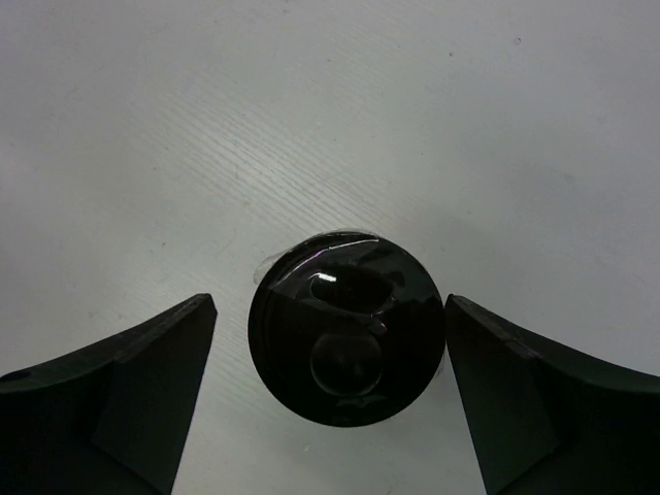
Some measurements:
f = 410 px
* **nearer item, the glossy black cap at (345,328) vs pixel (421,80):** glossy black cap at (345,328)
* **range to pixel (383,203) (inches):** 9.1
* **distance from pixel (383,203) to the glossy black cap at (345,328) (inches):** 4.9
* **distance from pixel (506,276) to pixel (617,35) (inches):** 5.9
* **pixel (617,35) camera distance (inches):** 9.0
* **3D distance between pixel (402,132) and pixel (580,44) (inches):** 4.5
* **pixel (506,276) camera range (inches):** 9.0
